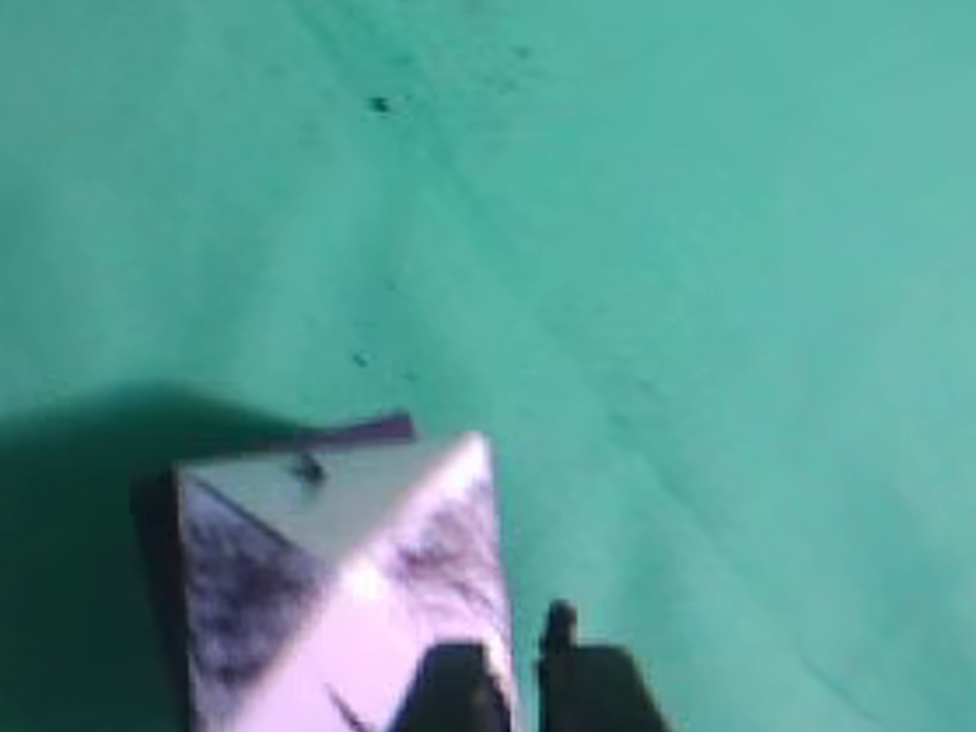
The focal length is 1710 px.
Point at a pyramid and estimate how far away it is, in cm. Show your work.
Pixel: (320, 593)
Opposite edges: (188, 622), (504, 587)
Size in pixels = sqrt((504 - 188)^2 + (622 - 587)^2) = 318 px
Physical size: about 6.1 cm
Depth = focal length * physical size / size in pixels = 1710 * 6.1 / 318 = 32.8 cm
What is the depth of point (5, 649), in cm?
38.6
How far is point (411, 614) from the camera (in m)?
0.328
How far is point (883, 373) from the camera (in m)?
0.429
